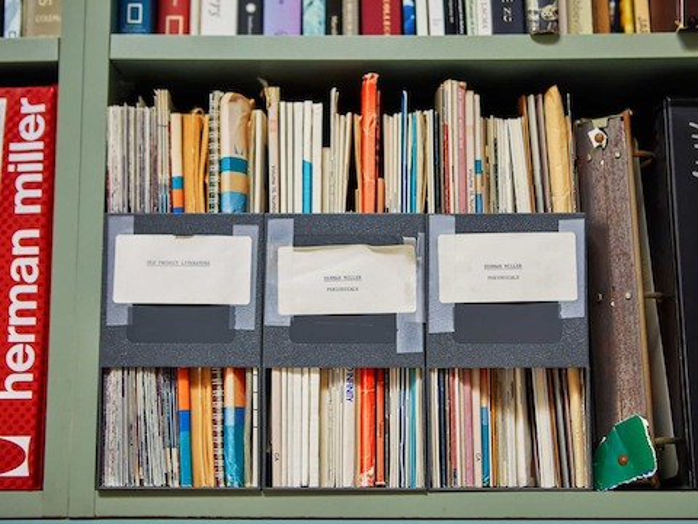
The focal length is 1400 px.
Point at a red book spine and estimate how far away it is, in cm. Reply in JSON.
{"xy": [380, 427], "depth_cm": 97.4}
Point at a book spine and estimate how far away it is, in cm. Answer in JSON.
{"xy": [368, 140], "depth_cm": 99.7}
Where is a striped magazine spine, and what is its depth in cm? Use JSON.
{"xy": [214, 153], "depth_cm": 100.2}
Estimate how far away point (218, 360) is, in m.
0.967
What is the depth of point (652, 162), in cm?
101.9
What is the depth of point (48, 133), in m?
0.999
